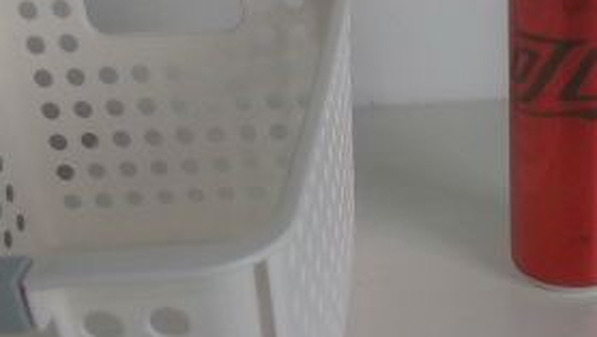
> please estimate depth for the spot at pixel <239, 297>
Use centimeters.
~21.8 cm.
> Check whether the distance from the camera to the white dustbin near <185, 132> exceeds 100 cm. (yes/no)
No.
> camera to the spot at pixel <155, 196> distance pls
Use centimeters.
~50.6 cm.
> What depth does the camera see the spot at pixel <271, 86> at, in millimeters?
~475 mm.
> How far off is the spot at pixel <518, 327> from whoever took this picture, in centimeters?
~41.6 cm.
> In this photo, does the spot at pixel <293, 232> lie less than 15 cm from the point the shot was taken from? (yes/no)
No.
